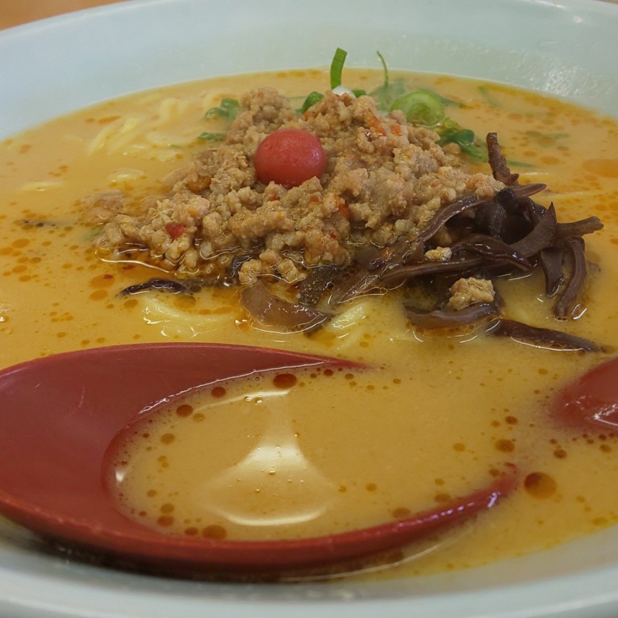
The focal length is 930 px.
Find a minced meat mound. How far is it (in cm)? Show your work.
Location: (303, 214)
Endpoints: (99, 242), (497, 180)
Size in pixels = √((497 − 99)² + (242 − 180)²) = 403 px
Physical size ≈ 9.5 cm
Distance = focal length × physical size ÷ size in pixels = 930 × 9.5 ÷ 403 = 21.9 cm
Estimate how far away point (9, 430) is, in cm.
16.6
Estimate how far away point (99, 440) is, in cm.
17.2
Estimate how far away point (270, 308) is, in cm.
20.3
